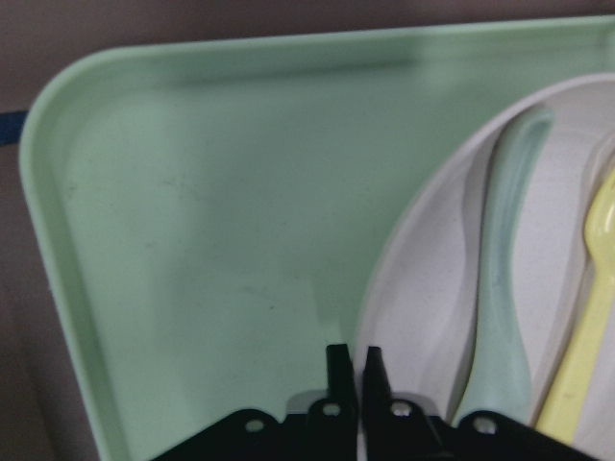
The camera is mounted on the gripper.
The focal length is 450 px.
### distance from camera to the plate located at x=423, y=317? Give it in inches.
7.0

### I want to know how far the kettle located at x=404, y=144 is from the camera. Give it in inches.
not in this picture

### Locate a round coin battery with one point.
can't see any round coin battery

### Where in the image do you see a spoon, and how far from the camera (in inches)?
x=500, y=288, 7.2 inches

